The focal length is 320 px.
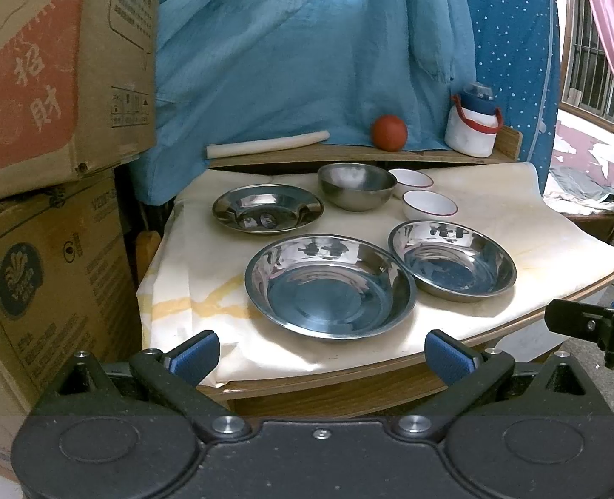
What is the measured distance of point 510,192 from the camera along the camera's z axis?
589 millimetres

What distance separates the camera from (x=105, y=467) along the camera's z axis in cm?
3.9

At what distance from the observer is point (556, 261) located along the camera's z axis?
36.2 centimetres

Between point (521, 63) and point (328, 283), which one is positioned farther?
point (521, 63)

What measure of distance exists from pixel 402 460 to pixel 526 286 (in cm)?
36.2

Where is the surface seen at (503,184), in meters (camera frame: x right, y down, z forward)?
(0.435, -0.147, 0.599)

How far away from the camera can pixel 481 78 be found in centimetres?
61.7

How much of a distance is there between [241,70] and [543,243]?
577mm

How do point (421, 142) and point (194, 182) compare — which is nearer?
point (194, 182)

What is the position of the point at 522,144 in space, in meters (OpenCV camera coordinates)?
(0.571, -0.286, 0.673)

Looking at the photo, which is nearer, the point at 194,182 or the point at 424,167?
the point at 194,182

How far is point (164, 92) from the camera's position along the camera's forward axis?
299 millimetres

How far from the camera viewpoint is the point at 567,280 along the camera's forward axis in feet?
1.05

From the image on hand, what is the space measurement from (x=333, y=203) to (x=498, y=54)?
1.975ft

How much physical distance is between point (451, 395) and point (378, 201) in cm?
42.3

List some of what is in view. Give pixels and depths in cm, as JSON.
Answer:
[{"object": "counter", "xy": [531, 235], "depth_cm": 44.2}]

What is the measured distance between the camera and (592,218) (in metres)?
1.40

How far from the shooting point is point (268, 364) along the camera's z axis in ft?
0.65
